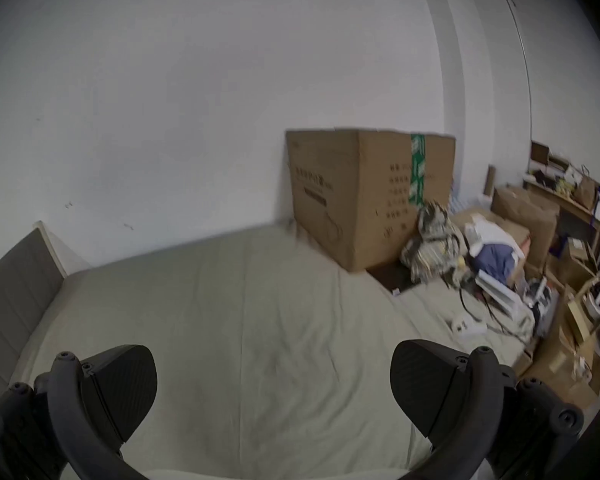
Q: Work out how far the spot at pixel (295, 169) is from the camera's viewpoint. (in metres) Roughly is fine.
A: 1.06 metres.
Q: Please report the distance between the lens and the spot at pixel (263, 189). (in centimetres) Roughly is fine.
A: 113 centimetres.
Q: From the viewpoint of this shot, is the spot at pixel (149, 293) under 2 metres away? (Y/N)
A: Y.
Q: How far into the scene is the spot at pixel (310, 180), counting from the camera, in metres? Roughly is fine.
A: 0.94 metres.
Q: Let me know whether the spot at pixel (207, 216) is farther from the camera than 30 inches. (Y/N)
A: Y.
